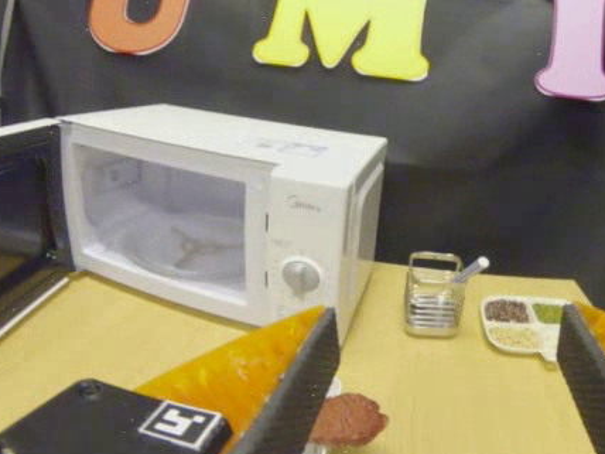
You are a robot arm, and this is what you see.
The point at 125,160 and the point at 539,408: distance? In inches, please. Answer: ~29.0 inches
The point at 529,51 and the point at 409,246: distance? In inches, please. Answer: ~20.1 inches
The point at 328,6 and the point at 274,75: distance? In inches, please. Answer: ~7.5 inches
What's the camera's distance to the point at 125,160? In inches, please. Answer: The point at 125,160 sits about 29.4 inches away.
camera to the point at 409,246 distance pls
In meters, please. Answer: About 0.913 meters from the camera.
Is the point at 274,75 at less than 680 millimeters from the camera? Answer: Nope.
